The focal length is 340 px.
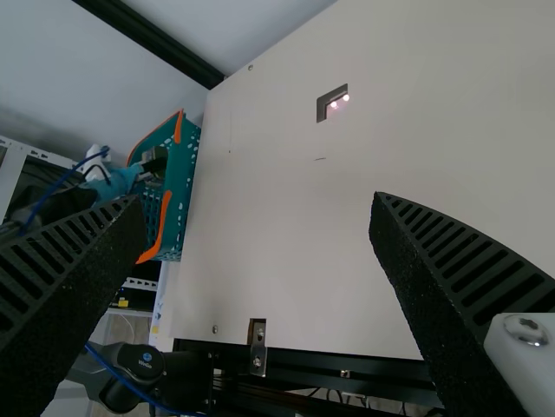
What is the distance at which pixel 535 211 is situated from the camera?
0.326m

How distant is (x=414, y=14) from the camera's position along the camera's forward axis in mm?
496

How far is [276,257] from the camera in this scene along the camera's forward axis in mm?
546

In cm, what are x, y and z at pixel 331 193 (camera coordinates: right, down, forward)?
(7.9, -2.2, 50.6)

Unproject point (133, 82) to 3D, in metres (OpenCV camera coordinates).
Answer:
(-0.399, -0.344, 0.930)

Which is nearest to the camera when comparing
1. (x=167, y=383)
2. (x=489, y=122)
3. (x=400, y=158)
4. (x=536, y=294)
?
(x=536, y=294)

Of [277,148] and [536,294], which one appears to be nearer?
[536,294]

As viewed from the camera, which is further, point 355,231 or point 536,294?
point 355,231

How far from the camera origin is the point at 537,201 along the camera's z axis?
0.327 m

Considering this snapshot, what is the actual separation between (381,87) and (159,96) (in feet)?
2.324

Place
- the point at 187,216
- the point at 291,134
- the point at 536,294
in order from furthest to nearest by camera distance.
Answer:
the point at 187,216 > the point at 291,134 > the point at 536,294

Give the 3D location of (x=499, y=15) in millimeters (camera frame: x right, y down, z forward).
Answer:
(266, -232, 405)

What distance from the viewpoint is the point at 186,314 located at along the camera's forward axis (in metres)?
0.674

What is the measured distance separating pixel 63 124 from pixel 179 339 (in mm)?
873

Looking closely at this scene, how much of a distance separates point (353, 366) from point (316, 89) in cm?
44.2

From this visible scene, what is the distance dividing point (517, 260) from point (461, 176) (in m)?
0.351

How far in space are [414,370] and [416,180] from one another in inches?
8.58

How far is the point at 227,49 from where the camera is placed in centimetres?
80.7

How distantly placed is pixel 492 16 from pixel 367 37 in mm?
185

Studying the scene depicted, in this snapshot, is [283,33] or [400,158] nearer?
[400,158]

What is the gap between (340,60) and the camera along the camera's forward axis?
0.577 m

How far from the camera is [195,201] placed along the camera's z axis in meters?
0.775

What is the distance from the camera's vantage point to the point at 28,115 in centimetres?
107.7
